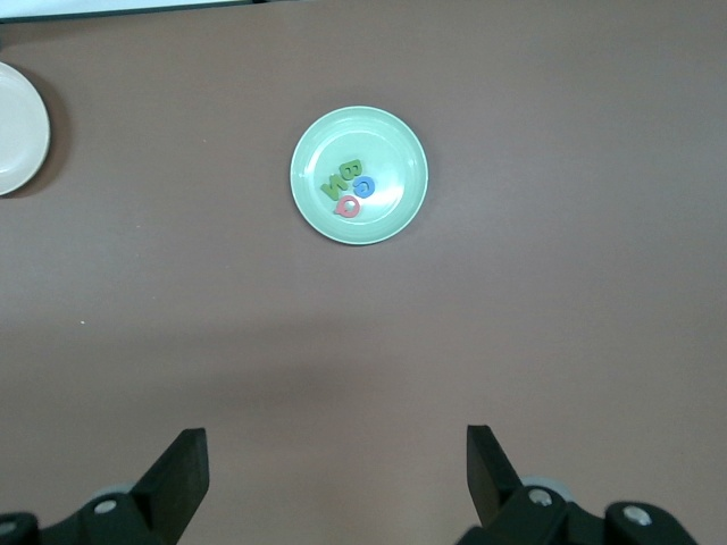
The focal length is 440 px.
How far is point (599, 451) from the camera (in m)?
0.674
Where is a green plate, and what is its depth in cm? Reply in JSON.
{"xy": [359, 175], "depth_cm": 65.1}
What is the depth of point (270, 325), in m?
0.667
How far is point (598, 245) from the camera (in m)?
0.659
